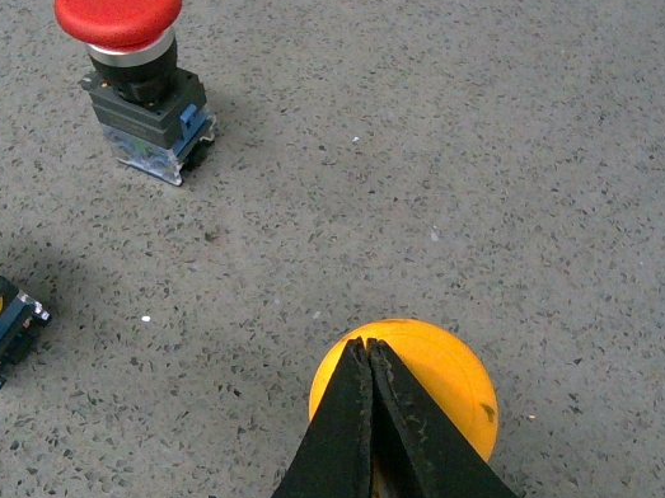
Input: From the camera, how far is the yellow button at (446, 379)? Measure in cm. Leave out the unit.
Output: 10.4
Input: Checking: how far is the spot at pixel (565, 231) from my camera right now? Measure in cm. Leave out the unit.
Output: 21.6
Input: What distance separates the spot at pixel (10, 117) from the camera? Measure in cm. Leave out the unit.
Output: 21.3
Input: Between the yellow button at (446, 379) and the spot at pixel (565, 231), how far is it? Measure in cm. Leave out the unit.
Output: 13.9
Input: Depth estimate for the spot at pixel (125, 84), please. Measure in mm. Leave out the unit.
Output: 166
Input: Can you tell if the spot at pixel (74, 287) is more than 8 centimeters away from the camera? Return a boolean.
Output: true
